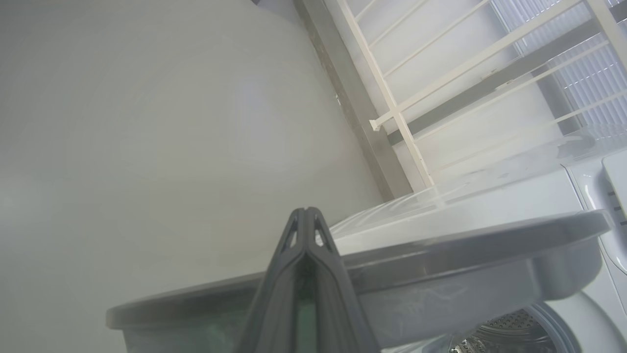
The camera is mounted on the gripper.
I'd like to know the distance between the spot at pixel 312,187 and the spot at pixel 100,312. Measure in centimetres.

64.7 centimetres

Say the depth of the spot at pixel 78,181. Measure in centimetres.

44.9 centimetres

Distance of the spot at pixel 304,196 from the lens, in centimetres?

85.4 centimetres

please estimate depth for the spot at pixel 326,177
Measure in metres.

0.962 metres

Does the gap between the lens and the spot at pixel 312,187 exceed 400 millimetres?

yes

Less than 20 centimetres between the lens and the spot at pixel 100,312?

no

